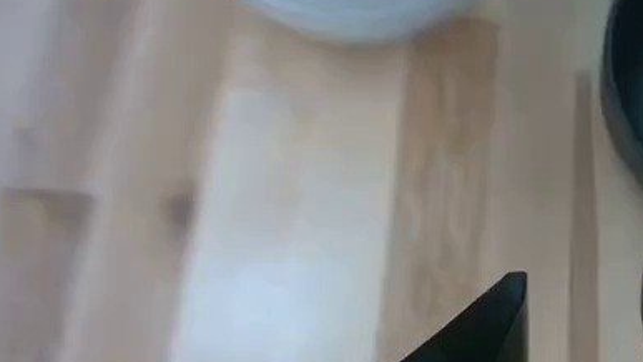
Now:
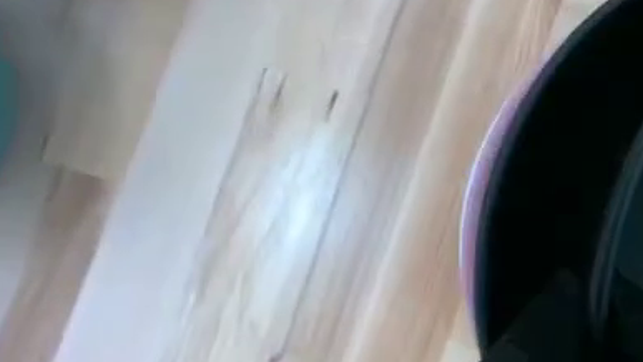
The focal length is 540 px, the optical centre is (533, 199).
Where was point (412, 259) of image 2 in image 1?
[173, 18]
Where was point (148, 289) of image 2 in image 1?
out of view
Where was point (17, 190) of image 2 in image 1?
out of view
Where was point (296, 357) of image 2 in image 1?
[54, 130]
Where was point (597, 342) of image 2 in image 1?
on the gripper
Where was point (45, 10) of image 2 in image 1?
out of view
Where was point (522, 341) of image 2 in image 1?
on the gripper
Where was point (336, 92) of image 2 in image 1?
out of view
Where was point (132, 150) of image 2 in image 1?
out of view
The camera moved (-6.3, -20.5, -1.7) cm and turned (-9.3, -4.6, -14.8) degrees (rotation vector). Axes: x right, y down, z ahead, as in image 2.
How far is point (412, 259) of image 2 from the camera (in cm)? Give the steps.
In image 1: (173, 18)
Lens distortion: small
Corrected for the turn = (173, 18) rotated by (9.3, 4.6, 14.8) degrees = (276, -160)
Shift in y = -160 - 259 = -419 px
Pixels from centre = -160 - 199 = -359 px
Depth = (focal length * move down - pixels from centre * move ahead) / shift = (540 * (-20.5) - (-359) * (-1.7)) / (-419) = (-11070 - 610.3) / (-419) = -11680.3 / (-419) = 27.9 cm
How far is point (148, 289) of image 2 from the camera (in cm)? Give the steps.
In image 1: out of view, so can't triangulate
Depth ~ 26.0 cm
